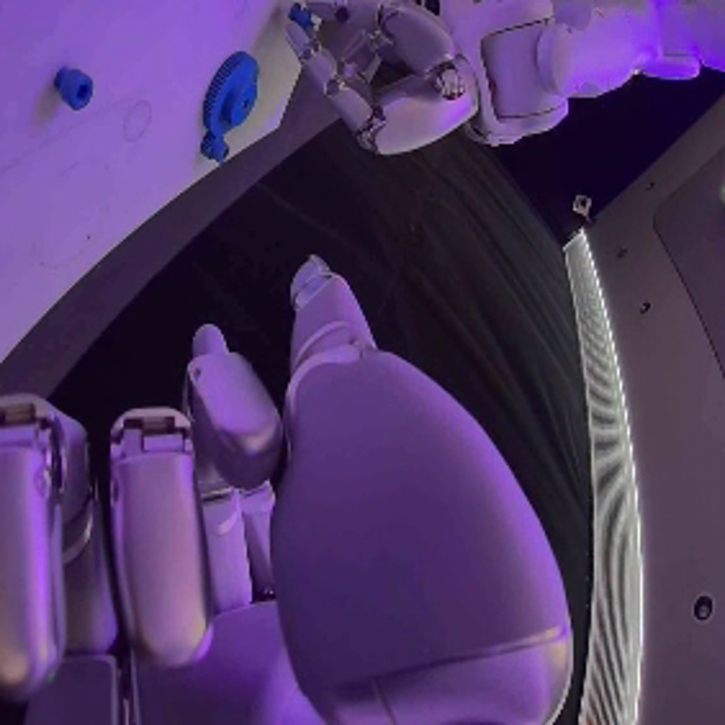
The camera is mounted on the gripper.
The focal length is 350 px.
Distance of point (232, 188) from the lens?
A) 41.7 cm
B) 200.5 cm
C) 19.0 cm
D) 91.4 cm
A)
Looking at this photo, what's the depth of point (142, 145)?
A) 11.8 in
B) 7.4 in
B)
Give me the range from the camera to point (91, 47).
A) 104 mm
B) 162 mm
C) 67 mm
A)
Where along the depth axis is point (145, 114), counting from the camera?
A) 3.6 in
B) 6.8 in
B)
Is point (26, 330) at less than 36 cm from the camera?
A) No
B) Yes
B)
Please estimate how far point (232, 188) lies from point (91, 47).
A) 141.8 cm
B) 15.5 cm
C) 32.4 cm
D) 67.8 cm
C)
